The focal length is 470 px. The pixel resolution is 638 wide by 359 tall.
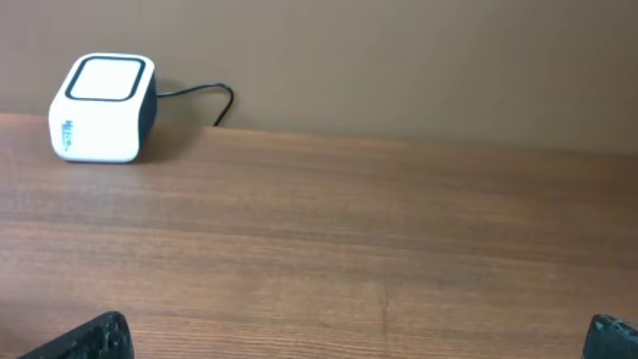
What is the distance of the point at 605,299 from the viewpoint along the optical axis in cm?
37.3

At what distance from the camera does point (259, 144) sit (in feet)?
1.945

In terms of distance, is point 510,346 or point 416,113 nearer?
point 510,346

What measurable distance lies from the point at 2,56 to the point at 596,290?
726 millimetres

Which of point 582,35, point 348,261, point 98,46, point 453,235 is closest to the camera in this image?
point 348,261

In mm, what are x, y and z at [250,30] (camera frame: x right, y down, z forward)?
(-85, -187, 590)

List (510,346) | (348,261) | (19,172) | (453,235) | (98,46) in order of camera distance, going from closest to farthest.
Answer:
(510,346) → (348,261) → (453,235) → (19,172) → (98,46)

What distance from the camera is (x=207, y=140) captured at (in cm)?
59.5

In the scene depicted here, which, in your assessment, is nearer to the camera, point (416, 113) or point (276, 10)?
point (276, 10)

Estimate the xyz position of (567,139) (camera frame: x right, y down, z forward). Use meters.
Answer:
(0.354, -0.057, 0.635)

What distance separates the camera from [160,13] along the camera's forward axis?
586 millimetres

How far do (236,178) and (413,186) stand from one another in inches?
7.71

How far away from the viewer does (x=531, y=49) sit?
1.908 feet

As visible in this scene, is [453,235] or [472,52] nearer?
[453,235]

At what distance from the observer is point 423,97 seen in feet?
2.030

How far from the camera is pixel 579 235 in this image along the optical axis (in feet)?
1.494

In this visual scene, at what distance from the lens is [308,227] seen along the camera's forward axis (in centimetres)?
44.3

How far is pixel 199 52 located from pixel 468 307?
44.9 cm

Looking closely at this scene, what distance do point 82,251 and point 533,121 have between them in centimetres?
55.7

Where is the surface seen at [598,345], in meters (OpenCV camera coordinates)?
(0.053, 0.032, 0.086)

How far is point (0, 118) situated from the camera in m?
0.613

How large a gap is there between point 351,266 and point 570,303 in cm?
18.2

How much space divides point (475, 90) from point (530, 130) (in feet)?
0.338
